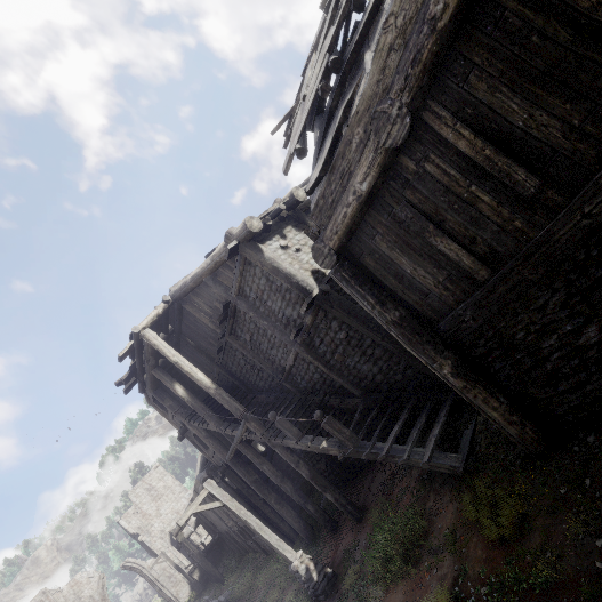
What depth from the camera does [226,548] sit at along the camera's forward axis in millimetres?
29146

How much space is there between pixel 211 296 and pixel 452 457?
382 inches

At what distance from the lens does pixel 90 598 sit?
98.7ft

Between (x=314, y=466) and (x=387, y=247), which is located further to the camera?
(x=314, y=466)

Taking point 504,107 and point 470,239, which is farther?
point 470,239

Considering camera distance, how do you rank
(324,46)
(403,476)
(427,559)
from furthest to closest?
(403,476), (427,559), (324,46)

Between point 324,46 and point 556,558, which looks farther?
point 324,46

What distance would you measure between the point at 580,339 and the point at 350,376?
7.28m

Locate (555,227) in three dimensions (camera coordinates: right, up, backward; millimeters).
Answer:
(2948, 837, -4357)

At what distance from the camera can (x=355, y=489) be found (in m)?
13.8

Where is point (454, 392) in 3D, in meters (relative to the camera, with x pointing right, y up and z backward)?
(3.98, -2.40, -9.49)

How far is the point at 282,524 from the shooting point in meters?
17.1

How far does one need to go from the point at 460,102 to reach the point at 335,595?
11755 millimetres

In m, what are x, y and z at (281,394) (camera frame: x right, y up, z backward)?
(-0.79, -3.78, -14.46)

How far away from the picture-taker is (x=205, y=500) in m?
23.1

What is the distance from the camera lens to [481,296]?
17.5 ft

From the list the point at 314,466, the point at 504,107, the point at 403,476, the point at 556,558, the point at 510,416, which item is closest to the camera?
the point at 504,107

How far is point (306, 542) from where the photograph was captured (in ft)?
50.9

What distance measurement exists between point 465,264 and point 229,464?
14.6 metres

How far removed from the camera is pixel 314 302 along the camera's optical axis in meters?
10.5

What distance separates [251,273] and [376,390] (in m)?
5.39

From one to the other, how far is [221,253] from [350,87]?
7.17 m

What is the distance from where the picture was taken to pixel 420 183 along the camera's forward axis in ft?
16.6
